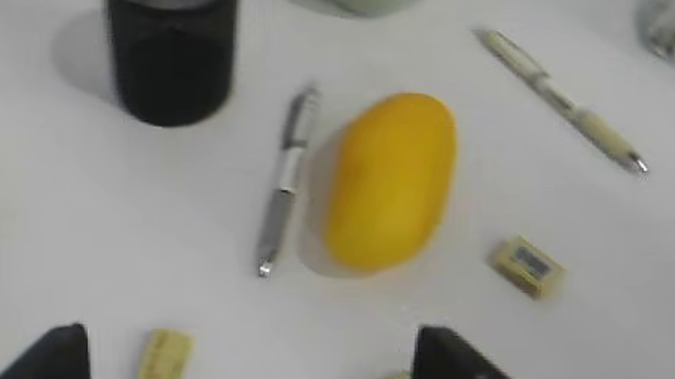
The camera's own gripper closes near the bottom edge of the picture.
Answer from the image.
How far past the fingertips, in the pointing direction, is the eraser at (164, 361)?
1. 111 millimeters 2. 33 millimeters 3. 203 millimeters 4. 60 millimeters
3
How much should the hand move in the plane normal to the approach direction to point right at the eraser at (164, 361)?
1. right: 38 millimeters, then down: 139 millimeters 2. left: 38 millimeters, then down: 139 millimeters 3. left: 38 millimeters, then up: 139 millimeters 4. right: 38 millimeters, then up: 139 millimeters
2
